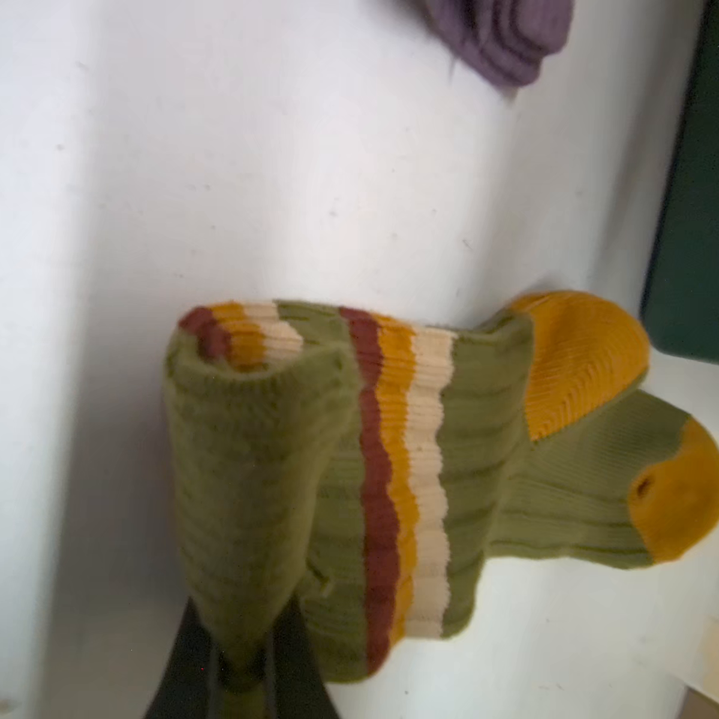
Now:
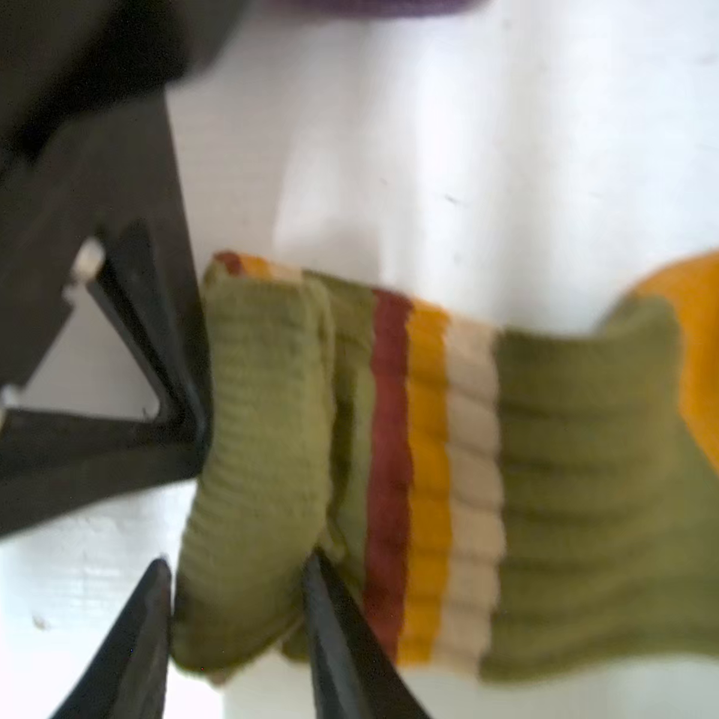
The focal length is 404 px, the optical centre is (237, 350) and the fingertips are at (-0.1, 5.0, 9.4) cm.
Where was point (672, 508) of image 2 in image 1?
[513, 461]
